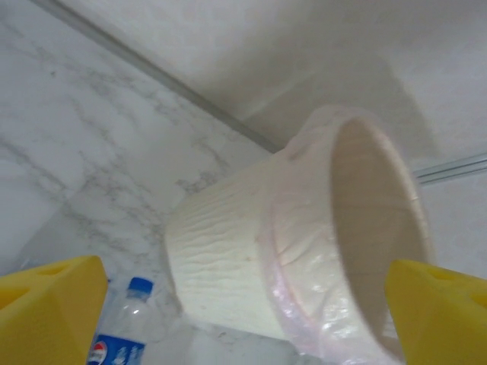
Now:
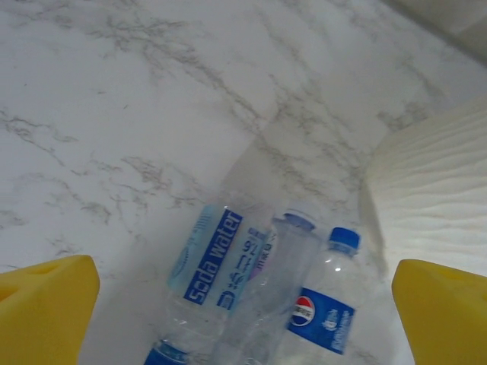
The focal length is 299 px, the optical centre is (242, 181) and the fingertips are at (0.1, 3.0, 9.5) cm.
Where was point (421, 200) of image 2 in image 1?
[191, 251]
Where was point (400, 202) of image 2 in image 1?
[181, 253]
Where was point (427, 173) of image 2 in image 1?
[193, 231]
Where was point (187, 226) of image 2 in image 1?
out of view
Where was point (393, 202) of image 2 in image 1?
[177, 253]
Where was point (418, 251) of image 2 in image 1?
[193, 288]
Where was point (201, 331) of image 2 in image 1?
out of view
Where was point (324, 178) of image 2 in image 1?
[128, 236]
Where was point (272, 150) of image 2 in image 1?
[78, 216]
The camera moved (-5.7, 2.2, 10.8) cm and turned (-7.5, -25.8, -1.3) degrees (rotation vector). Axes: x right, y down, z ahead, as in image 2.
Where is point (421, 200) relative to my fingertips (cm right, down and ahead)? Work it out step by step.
Same point in image 1: (191, 251)
Lens distortion: small
Corrected for the turn = (191, 251) rotated by (7.5, 25.8, 1.3) degrees = (327, 212)
Disparity in x = 327 - 421 = -94 px
Pixels from centre = 327 - 242 = 85 px
Depth = (focal length * move right - pixels from centre * move ahead) / disparity = (299 * (-5.7) - 85 * 10.8) / (-94) = (-1704.3 - 918) / (-94) = -2622.3 / (-94) = 27.9 cm
Right of the camera ≈ 17.0 cm
Down from the camera ≈ 1.8 cm
From the fingertips = (right, down, depth) - fingertips = (17.0, 1.8, 27.9) - (0.1, 3.0, 9.5) = (16.9, -1.2, 18.4) cm
Would closing now pinch that exact spot? no
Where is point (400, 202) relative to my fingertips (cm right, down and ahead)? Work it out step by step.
Same point in image 1: (181, 253)
Lens distortion: small
Corrected for the turn = (181, 253) rotated by (7.5, 25.8, 1.3) degrees = (317, 213)
Disparity in x = 317 - 400 = -83 px
Pixels from centre = 317 - 242 = 75 px
Depth = (focal length * move right - pixels from centre * move ahead) / disparity = (299 * (-5.7) - 75 * 10.8) / (-83) = (-1704.3 - 810) / (-83) = -2514.3 / (-83) = 30.3 cm
Right of the camera ≈ 16.2 cm
Down from the camera ≈ 2.2 cm
From the fingertips = (right, down, depth) - fingertips = (16.2, 2.2, 30.3) - (0.1, 3.0, 9.5) = (16.1, -0.8, 20.8) cm
Would closing now pinch that exact spot? no
